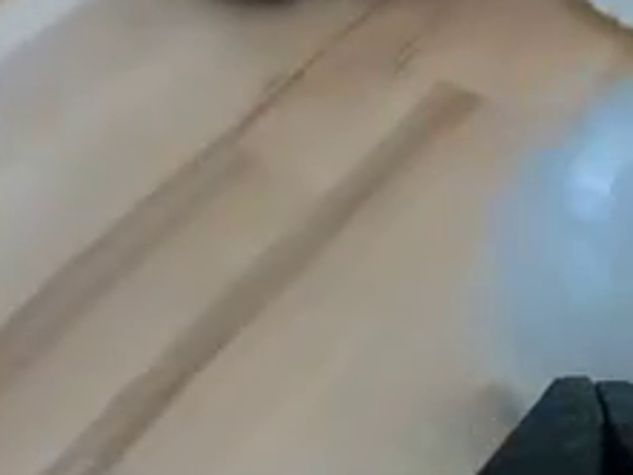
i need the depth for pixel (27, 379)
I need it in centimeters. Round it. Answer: About 27 centimeters.
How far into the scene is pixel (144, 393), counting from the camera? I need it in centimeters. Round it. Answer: Estimated at 26 centimeters.
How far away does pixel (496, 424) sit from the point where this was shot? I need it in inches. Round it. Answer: Approximately 10 inches.
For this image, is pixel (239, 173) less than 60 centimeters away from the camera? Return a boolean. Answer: true
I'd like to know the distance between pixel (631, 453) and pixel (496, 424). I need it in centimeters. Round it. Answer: Roughly 17 centimeters.
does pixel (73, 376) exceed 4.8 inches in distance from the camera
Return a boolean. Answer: true
